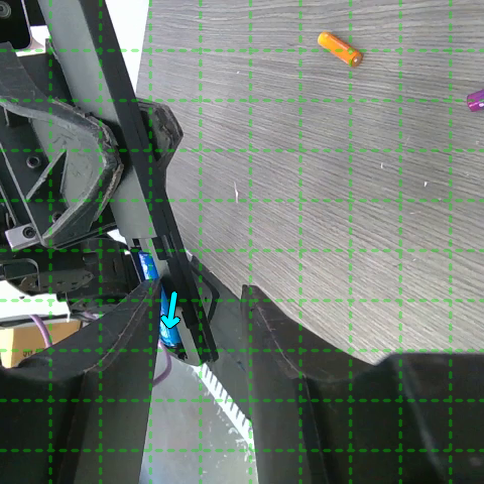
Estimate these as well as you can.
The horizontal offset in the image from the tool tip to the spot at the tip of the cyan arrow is 1.2 cm to the left.
